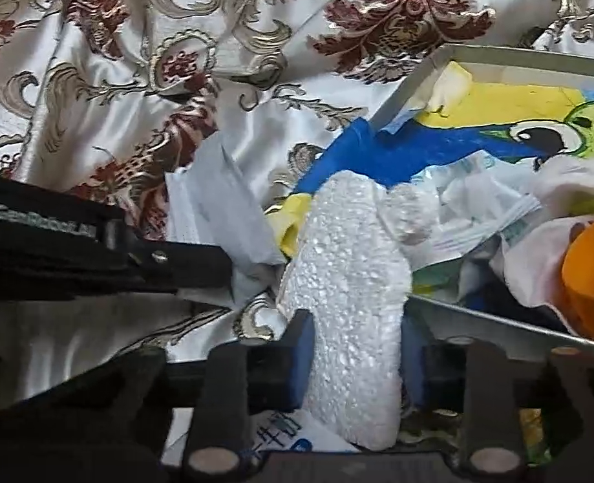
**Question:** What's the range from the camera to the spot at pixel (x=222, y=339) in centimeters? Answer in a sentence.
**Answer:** Along the camera's viewing axis, the spot at pixel (x=222, y=339) is 20.4 cm out.

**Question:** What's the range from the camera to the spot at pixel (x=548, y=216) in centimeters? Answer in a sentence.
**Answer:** Along the camera's viewing axis, the spot at pixel (x=548, y=216) is 17.6 cm out.

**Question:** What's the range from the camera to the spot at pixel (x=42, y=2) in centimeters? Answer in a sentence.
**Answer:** Along the camera's viewing axis, the spot at pixel (x=42, y=2) is 44.6 cm out.

